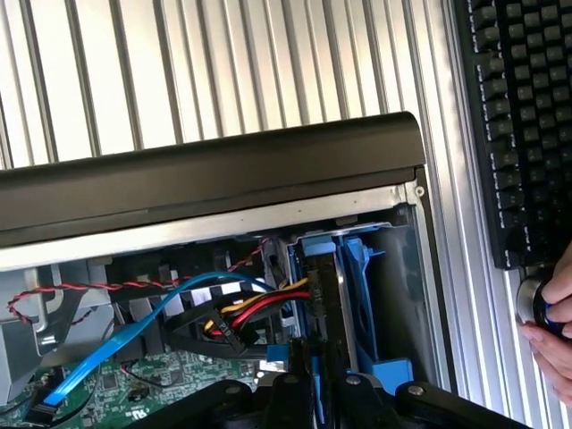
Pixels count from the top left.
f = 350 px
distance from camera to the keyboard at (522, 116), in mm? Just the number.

321

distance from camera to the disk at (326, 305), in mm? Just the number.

190

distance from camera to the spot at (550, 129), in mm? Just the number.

327

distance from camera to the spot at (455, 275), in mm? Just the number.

357

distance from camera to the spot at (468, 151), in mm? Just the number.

358

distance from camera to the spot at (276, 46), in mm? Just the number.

342

